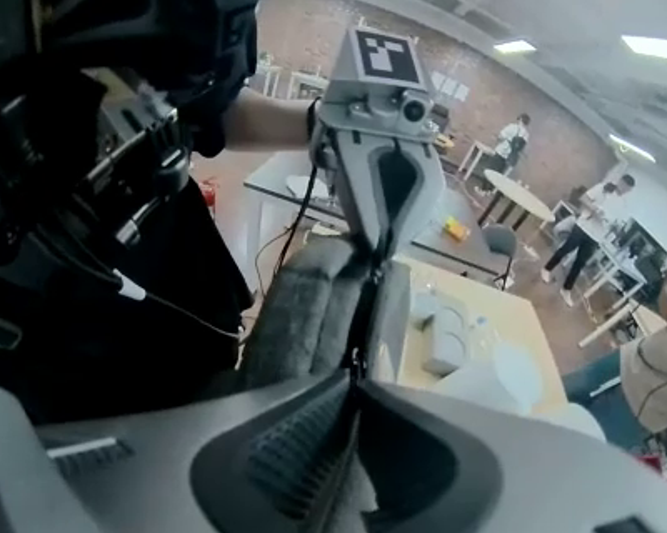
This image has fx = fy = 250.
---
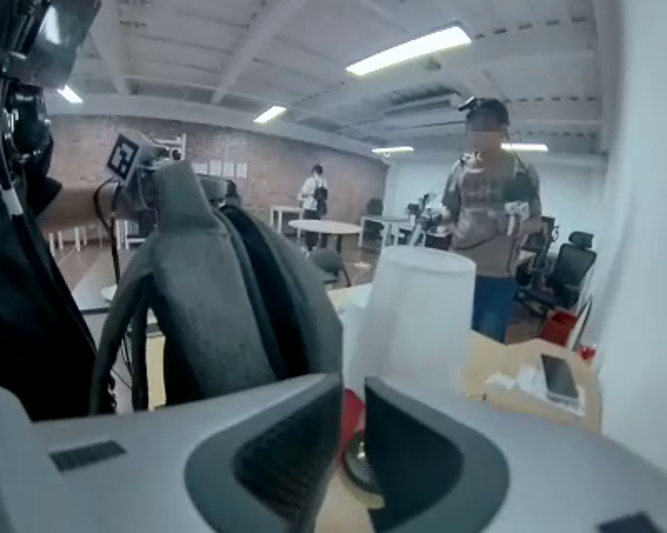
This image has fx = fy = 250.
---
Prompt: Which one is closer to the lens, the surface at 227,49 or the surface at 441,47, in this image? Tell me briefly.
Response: Going with the surface at 441,47.

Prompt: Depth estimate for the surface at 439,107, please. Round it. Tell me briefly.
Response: Close to 316 cm.

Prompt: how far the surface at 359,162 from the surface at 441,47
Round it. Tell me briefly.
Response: About 391 cm apart.

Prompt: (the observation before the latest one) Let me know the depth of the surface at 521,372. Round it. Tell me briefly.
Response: 39 cm or so.

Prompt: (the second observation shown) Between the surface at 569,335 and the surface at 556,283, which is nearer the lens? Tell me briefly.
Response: Closer: the surface at 569,335

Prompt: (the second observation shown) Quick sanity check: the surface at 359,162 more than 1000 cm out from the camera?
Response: No

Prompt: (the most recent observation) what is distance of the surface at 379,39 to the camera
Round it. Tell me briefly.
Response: The surface at 379,39 sits about 209 cm away.

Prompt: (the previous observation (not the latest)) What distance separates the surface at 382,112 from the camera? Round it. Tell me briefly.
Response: 18 cm.

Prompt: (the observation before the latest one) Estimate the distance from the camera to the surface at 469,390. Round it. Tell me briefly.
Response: Maybe 44 cm.

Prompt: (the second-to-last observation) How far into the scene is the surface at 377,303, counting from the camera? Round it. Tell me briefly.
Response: I'd estimate 16 cm.

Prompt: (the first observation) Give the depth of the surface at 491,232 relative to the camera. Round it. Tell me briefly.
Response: The surface at 491,232 sits about 134 cm away.

